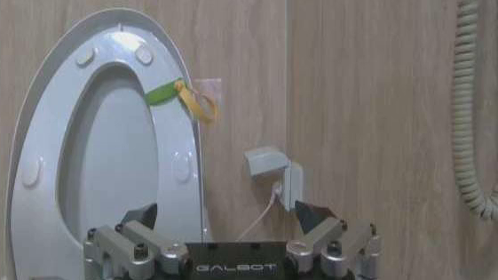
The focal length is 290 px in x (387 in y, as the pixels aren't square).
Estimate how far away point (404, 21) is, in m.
0.438
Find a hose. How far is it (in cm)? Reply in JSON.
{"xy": [481, 204], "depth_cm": 29.2}
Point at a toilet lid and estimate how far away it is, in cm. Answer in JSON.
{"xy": [96, 154], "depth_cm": 63.2}
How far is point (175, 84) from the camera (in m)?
0.599
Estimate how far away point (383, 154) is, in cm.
48.4
